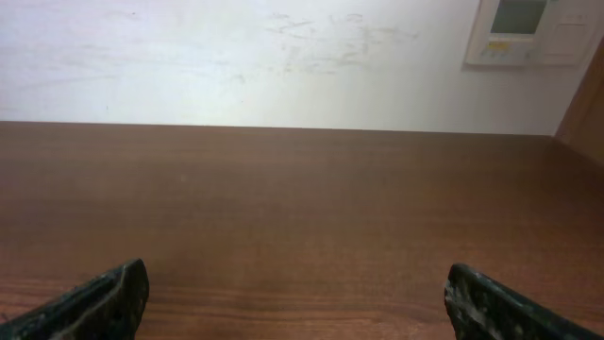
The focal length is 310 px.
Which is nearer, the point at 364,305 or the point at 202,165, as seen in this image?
the point at 364,305

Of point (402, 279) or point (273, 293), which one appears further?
point (402, 279)

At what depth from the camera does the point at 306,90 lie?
58.7 centimetres

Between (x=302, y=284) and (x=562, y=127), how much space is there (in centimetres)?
66.3

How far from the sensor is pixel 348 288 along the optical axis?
29.3 cm

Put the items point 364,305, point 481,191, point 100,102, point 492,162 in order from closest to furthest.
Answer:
point 364,305, point 481,191, point 492,162, point 100,102

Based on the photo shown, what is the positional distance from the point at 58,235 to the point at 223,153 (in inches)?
9.80

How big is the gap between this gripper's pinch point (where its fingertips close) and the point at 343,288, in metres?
0.218

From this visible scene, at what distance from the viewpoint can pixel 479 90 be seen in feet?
1.947

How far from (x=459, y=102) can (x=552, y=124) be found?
0.216 metres

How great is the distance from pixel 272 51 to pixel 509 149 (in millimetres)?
482

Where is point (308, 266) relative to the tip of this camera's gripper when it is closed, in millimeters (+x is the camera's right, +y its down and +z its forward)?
(9, 66, 220)

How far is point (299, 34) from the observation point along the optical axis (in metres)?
0.538

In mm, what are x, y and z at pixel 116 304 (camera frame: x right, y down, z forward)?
(-47, 35, 79)

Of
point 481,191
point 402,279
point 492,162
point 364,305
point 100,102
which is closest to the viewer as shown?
point 364,305

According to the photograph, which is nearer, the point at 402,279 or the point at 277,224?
the point at 402,279

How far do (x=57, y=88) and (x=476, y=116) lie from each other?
82.1 centimetres

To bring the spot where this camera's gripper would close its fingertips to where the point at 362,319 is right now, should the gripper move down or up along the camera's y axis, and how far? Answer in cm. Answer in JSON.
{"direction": "down", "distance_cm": 9.6}

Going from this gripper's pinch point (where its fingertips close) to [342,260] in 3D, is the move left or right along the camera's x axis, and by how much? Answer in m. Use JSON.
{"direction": "right", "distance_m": 0.045}

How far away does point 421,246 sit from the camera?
1.140ft

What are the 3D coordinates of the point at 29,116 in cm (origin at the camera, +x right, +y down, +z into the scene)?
(-53.4, -10.3, 60.1)

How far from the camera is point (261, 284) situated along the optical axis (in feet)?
0.965

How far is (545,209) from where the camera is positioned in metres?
0.418

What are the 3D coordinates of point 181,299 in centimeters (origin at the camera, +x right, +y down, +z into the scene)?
(-10.7, 11.8, 27.5)

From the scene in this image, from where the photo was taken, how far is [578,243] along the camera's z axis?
1.185 ft

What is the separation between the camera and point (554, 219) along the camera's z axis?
0.399 m

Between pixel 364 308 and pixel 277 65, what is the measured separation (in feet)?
1.439
